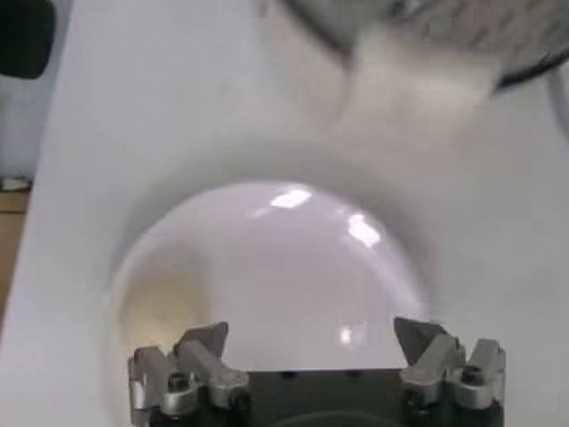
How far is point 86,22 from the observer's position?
450mm

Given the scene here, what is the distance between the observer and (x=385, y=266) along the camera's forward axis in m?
0.430

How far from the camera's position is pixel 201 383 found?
0.539ft

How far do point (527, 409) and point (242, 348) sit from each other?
0.300 metres

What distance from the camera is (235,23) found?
17.96 inches

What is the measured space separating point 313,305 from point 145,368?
280 millimetres

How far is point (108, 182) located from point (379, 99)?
0.289 meters

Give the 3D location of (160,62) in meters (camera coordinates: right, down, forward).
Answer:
(-0.120, -0.147, 0.451)

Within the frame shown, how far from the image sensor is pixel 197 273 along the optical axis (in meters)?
0.432

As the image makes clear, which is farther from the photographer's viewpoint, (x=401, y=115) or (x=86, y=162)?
(x=86, y=162)

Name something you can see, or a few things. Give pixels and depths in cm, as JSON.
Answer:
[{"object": "plate", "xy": [272, 267], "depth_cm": 43.7}]

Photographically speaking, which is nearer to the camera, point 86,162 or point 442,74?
point 442,74

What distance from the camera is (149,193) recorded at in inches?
17.43

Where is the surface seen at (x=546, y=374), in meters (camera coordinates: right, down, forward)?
(0.272, 0.166, 0.447)

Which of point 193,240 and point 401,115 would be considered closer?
point 401,115

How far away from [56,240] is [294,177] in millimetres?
236

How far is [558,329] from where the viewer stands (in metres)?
0.450

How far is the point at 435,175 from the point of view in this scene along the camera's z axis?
0.455 metres
